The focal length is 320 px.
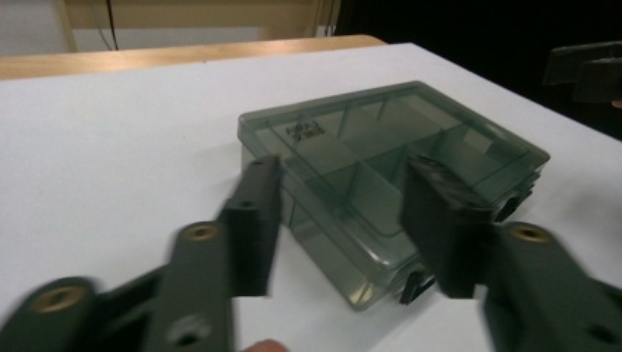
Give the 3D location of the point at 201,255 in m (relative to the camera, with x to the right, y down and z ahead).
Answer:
(-0.023, 0.017, 0.067)

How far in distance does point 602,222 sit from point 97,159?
15.84 inches

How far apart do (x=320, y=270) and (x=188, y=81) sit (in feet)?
0.805

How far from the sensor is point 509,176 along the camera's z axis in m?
0.212

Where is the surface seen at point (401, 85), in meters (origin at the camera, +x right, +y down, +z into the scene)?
(0.084, -0.084, 0.296)

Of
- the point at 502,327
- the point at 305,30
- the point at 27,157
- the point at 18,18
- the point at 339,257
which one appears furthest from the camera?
the point at 18,18

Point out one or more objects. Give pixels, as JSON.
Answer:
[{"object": "box", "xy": [389, 176]}]

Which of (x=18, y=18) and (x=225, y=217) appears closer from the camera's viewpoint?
(x=225, y=217)

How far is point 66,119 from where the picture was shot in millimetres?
244

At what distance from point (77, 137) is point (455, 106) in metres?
0.305

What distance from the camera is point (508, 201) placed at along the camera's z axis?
9.00 inches

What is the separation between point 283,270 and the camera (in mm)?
179

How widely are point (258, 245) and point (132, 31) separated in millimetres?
1590

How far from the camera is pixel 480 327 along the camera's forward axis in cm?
17.4

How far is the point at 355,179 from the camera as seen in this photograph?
7.46 inches

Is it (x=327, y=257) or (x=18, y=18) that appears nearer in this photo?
(x=327, y=257)

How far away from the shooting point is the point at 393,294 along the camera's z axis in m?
0.180

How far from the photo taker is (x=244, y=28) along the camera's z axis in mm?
1746
